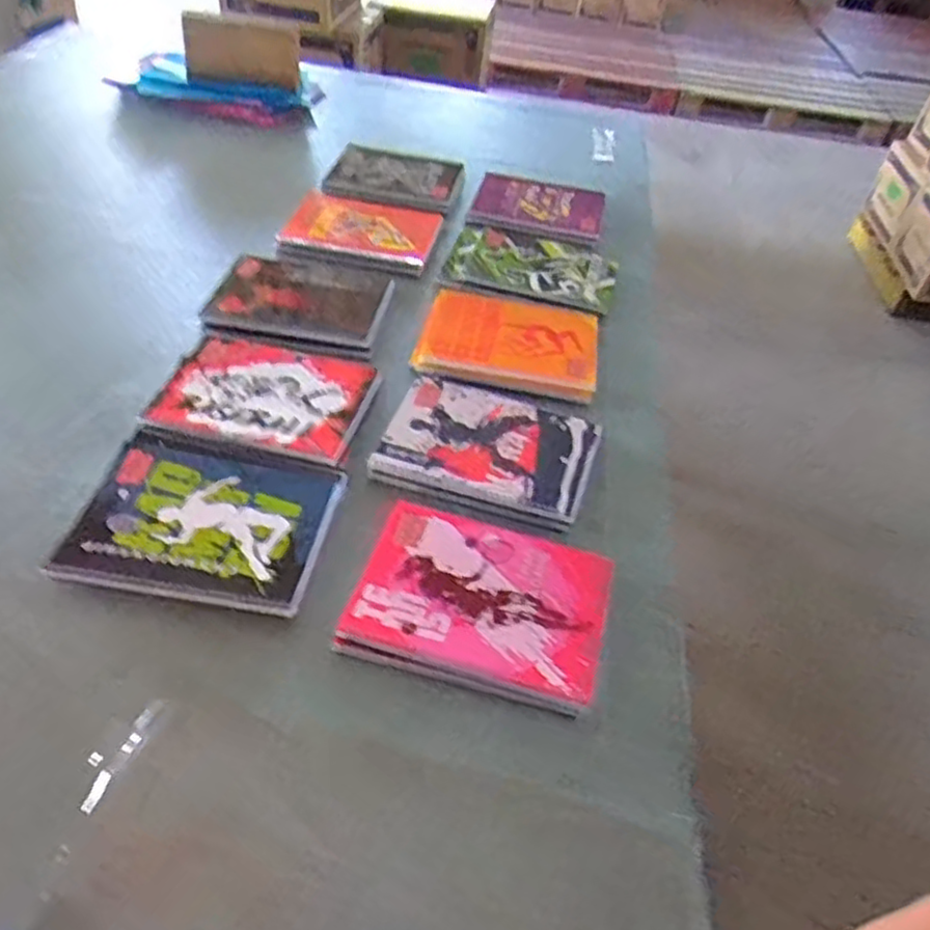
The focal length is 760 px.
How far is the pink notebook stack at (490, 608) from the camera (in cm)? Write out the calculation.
Edges: (358, 580), (603, 646)
Actual span ~ 20.4 cm
Span in the image = sqrt((603 - 358)**2 + (646 - 580)**2) = 254 px
Depth = focal length * actual span / span in the image = 760 * 20.4 / 254 = 61.0 cm
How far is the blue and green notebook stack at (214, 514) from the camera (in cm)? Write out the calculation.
Edges: (44, 570), (346, 478)
Actual span ~ 26.4 cm
Span in the image = sqrt((346 - 44)**2 + (570 - 478)**2) = 316 px
Depth = focal length * actual span / span in the image = 760 * 26.4 / 316 = 63.5 cm
